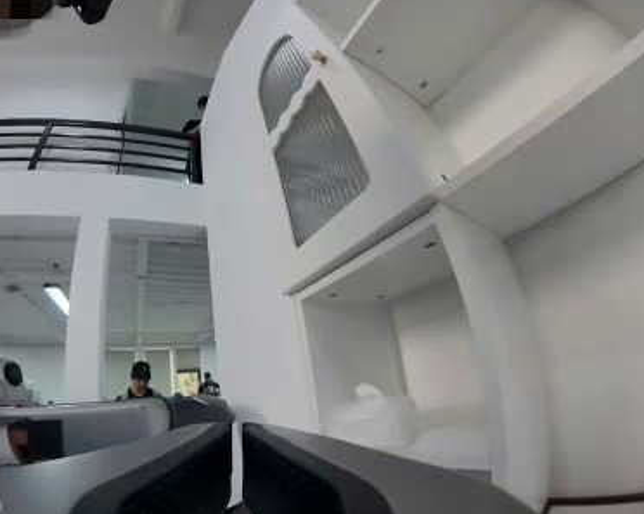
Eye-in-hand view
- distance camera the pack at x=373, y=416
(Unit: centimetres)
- 30 cm
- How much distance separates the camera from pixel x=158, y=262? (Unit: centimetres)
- 243 cm
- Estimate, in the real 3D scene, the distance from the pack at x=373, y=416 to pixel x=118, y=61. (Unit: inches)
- 177 in
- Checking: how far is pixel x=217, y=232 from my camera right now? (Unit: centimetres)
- 174 cm
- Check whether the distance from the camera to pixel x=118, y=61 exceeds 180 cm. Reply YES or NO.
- YES
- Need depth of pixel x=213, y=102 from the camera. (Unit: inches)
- 85 in
